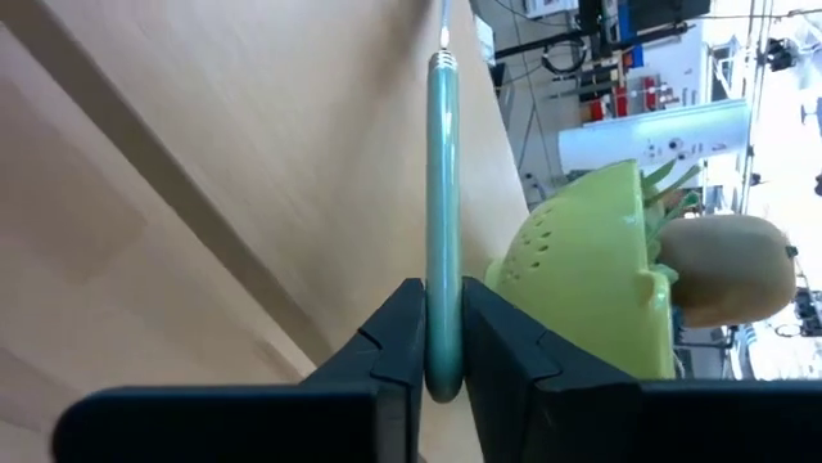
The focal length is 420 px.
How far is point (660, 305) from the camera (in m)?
0.109
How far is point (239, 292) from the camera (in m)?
0.256
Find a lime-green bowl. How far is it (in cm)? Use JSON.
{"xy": [585, 275], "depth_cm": 12.0}
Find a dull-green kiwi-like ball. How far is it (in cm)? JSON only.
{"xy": [725, 265], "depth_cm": 16.6}
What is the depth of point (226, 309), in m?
0.247
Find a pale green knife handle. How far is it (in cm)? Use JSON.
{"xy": [445, 192], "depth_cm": 10.3}
